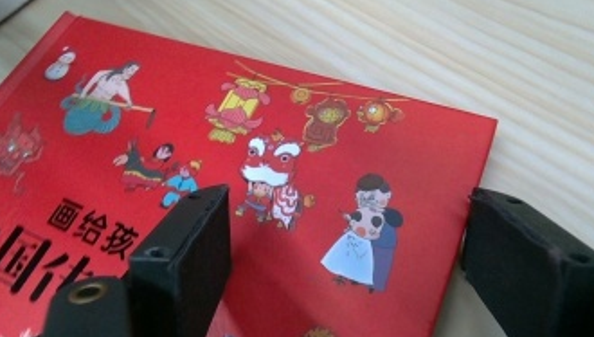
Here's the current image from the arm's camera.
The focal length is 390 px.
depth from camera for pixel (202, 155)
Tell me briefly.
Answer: 0.112 m, roughly.
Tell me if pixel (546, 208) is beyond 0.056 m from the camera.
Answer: yes
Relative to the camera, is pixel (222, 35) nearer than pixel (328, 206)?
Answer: no
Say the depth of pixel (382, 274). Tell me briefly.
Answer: It's about 0.088 m away.
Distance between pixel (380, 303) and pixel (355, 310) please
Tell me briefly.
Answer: Best guess: 0.006 m.
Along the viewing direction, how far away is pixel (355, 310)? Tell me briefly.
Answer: The depth is 0.085 m.
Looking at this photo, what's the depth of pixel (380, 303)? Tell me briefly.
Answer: That's 0.085 m.
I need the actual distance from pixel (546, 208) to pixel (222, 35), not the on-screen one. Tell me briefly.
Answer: Best guess: 0.133 m.
